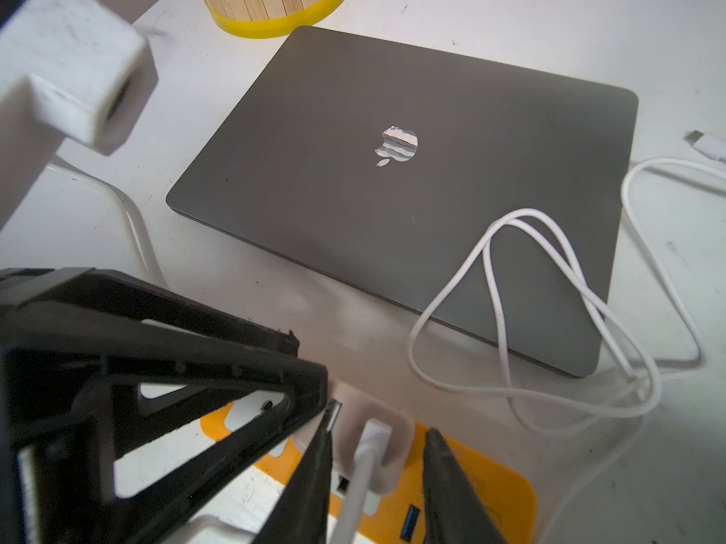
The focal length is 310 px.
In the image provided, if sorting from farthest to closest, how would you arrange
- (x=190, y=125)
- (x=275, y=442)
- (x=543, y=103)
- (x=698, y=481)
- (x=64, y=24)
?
(x=190, y=125) > (x=543, y=103) > (x=698, y=481) > (x=275, y=442) > (x=64, y=24)

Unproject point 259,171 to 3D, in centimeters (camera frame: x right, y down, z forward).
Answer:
(-7.8, -7.2, 24.0)

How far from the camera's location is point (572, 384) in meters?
0.169

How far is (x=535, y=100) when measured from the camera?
0.236 metres

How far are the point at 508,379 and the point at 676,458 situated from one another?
0.275 ft

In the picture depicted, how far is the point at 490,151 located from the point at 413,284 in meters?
0.112

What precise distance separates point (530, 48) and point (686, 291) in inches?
8.75

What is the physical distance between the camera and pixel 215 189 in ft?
0.786

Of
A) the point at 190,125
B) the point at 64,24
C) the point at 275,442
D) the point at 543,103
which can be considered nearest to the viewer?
the point at 64,24

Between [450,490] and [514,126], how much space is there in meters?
0.236

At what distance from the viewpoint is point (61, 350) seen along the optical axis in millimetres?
63

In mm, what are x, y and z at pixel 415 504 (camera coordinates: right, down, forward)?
(23, 93, 134)

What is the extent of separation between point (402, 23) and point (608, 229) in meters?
0.262

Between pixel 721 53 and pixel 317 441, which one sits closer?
pixel 317 441

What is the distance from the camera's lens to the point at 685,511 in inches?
5.68

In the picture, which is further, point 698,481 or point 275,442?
point 698,481

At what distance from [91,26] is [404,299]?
0.162 metres

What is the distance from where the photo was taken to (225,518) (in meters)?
0.167

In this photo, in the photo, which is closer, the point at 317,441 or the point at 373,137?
the point at 317,441

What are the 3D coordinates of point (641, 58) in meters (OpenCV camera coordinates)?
(0.236, -0.169, 0.255)

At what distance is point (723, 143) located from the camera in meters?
0.212

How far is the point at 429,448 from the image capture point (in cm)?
8.3

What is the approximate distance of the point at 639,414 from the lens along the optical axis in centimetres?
15.8
